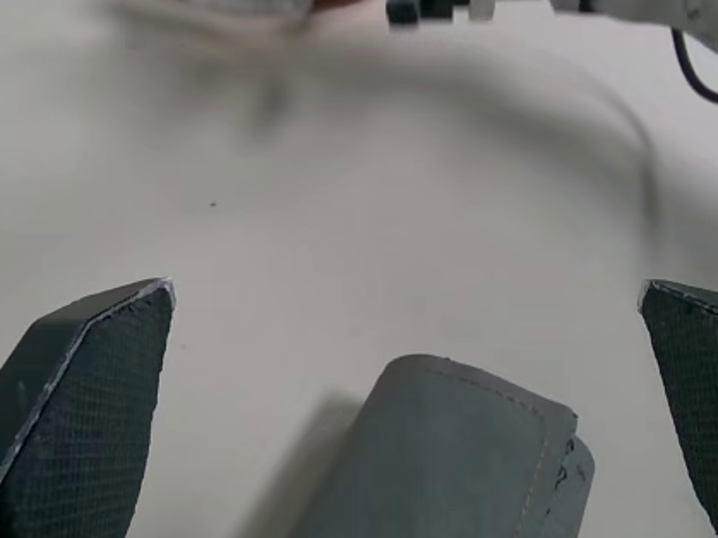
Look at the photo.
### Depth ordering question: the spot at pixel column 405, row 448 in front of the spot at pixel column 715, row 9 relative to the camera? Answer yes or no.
yes

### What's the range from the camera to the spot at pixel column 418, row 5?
26.7 cm, roughly.

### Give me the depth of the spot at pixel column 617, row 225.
29.0 cm or so.

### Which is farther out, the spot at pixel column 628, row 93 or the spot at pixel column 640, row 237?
The spot at pixel column 628, row 93 sits farther back.

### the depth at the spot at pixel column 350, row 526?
15.0 cm.

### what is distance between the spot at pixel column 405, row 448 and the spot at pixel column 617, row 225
Just about 17.2 cm.

